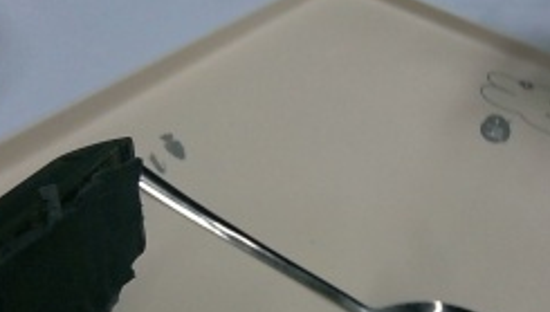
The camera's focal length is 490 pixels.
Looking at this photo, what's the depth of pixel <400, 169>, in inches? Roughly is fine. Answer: The depth is 10 in.
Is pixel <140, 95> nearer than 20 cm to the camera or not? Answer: No
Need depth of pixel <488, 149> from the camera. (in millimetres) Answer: About 276 mm.
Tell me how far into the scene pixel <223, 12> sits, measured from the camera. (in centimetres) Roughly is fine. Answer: It's 36 cm away.
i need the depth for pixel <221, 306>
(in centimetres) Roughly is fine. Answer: 19 cm or so.
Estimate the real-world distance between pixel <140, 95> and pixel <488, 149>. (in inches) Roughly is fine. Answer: Looks like 8 in.
